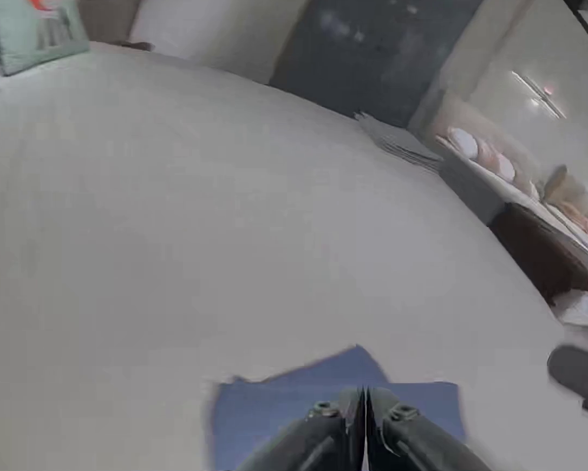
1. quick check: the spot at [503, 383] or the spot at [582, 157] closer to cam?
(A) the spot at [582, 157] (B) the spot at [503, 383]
(B) the spot at [503, 383]
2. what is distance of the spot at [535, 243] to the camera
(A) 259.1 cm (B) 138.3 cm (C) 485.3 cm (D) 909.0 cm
(B) 138.3 cm
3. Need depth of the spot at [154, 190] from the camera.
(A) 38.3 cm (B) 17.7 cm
(A) 38.3 cm
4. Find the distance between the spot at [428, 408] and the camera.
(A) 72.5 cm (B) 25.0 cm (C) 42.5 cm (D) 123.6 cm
(B) 25.0 cm
